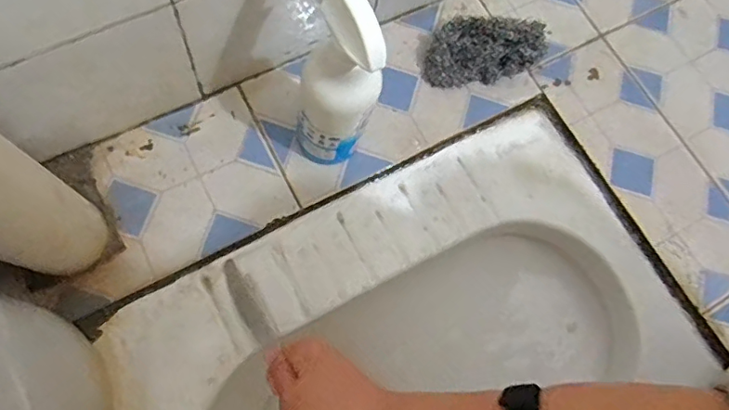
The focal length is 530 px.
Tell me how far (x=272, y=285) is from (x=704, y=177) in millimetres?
464

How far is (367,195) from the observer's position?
0.53m

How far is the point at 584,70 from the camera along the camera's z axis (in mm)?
601

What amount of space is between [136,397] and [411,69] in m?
0.42

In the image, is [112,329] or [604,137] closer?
[112,329]

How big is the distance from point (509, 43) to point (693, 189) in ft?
0.80

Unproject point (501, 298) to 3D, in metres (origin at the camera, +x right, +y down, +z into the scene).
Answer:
(0.150, 0.103, 0.605)

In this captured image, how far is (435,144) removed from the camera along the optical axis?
0.56 meters

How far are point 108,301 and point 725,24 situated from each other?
738 millimetres

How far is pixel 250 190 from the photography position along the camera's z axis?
0.51 metres

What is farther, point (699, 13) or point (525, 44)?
point (699, 13)

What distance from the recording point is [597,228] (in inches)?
21.98

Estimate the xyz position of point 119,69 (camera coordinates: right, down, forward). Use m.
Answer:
(-0.206, -0.114, 0.423)

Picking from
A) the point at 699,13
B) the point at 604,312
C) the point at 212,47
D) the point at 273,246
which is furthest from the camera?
the point at 699,13

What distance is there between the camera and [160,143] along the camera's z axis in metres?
0.51

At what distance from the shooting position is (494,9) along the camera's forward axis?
0.61m

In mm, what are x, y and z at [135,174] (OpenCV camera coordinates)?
(-226, -30, 502)

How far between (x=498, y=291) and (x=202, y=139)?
36.1 cm

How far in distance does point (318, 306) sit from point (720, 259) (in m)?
0.40

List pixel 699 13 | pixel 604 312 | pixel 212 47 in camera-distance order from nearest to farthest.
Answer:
pixel 212 47
pixel 604 312
pixel 699 13

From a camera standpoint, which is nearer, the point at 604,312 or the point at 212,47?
the point at 212,47

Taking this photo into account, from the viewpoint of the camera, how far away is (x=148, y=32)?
1.305 ft

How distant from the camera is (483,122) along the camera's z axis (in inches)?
22.45
